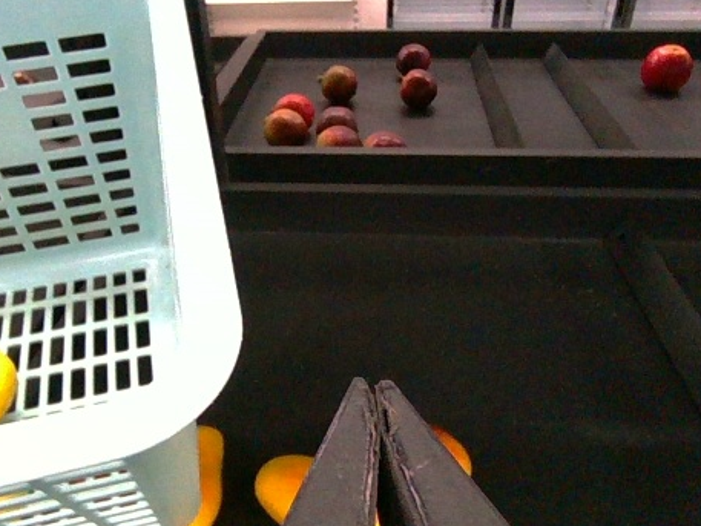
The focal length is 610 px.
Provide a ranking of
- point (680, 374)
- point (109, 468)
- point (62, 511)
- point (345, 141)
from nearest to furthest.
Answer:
point (109, 468)
point (62, 511)
point (680, 374)
point (345, 141)

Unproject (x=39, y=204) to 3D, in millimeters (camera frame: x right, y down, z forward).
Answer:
(-204, -38, 389)

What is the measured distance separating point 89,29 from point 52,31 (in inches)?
0.75

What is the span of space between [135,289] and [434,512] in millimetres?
367

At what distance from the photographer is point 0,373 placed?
0.315m

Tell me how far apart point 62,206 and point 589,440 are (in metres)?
0.516

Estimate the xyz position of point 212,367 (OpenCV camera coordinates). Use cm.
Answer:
(-3.7, 2.8, 16.1)

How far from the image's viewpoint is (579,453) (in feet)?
1.934

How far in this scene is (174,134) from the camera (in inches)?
9.03

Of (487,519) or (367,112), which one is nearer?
(487,519)

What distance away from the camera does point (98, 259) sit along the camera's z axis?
415mm

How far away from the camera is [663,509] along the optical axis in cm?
54.2

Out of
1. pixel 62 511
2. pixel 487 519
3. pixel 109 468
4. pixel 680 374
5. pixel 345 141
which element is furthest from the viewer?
pixel 345 141

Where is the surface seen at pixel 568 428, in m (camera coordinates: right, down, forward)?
(0.216, 0.165, 0.614)

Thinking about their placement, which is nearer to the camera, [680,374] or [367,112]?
[680,374]

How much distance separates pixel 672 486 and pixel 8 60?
619mm

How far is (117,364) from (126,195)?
110 mm

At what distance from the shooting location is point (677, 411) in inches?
25.00

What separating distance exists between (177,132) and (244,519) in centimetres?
37.6

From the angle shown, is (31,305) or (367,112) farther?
(367,112)

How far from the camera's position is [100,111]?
358mm

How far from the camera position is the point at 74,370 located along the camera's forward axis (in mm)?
363

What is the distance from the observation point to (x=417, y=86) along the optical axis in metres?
1.244
